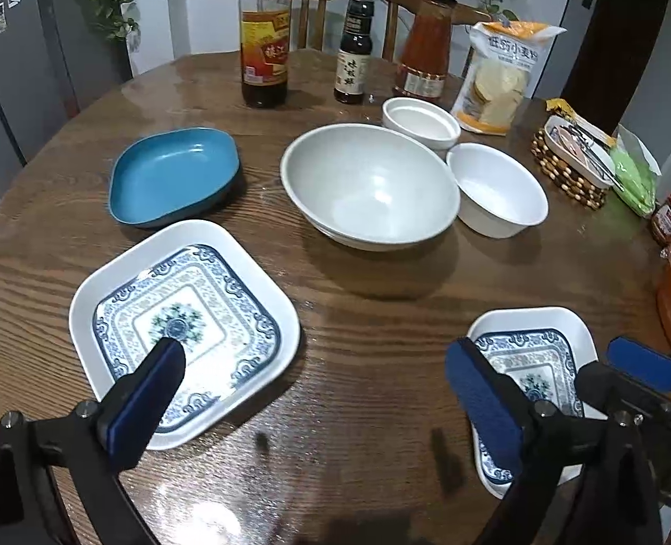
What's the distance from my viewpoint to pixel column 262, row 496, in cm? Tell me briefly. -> The z-distance from the camera to pixel column 262, row 496 is 14.7 cm.
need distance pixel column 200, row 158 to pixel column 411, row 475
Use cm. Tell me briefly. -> The distance of pixel column 200, row 158 from pixel column 411, row 475 is about 32.7 cm.
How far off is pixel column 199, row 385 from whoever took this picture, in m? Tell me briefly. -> The estimated depth of pixel column 199, row 385 from the camera is 0.180 m.
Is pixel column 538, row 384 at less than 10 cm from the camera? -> no
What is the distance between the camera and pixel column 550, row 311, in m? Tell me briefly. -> The estimated depth of pixel column 550, row 311 from the camera is 0.225 m.
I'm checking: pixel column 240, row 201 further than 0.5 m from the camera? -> no
